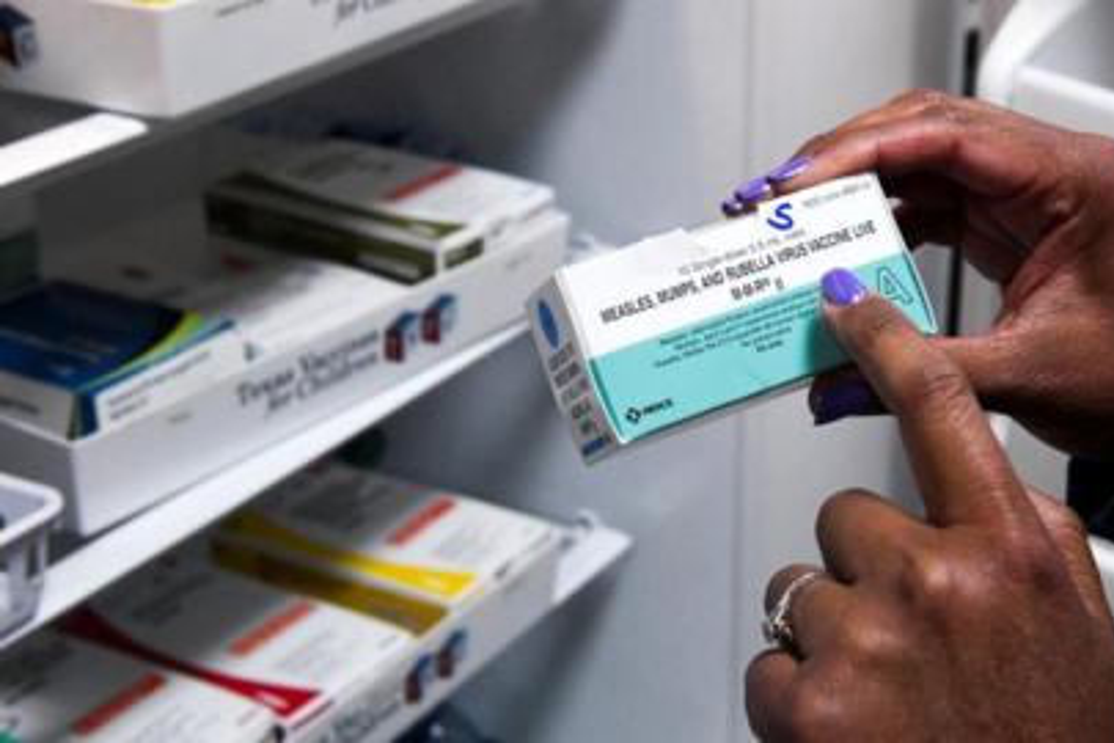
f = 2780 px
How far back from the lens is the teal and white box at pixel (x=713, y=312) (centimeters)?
about 70.2 cm
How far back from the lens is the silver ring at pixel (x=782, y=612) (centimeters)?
about 68.8 cm
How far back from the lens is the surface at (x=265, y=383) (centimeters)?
about 90.8 cm
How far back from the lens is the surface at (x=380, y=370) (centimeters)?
about 96.2 cm
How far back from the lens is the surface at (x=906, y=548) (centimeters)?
about 66.0 cm
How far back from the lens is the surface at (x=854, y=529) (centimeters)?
about 67.8 cm
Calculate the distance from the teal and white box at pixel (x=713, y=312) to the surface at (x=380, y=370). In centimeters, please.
about 28.2 cm
